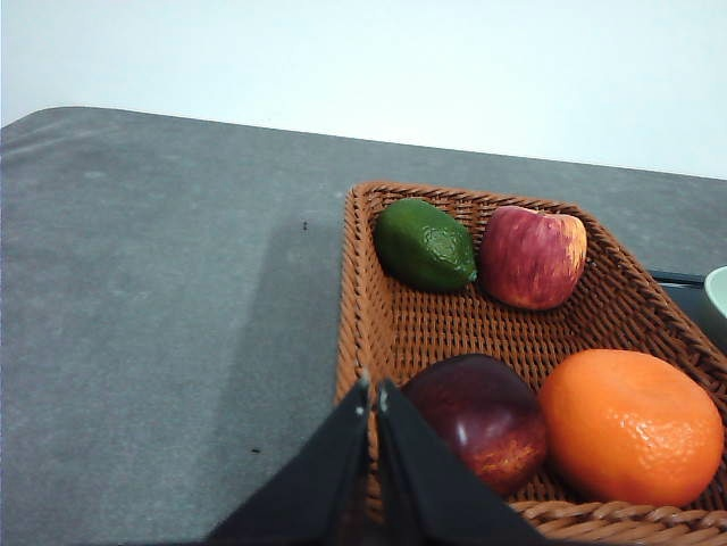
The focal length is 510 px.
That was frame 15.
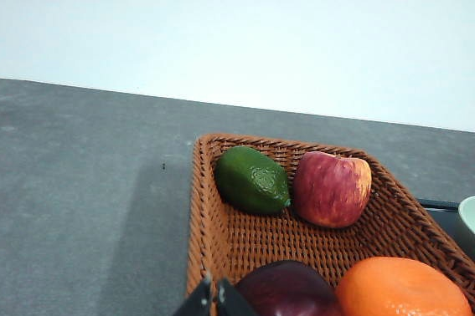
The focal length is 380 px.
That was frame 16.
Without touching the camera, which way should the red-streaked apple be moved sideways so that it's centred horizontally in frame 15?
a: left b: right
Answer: a
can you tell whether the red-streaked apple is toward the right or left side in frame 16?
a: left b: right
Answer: b
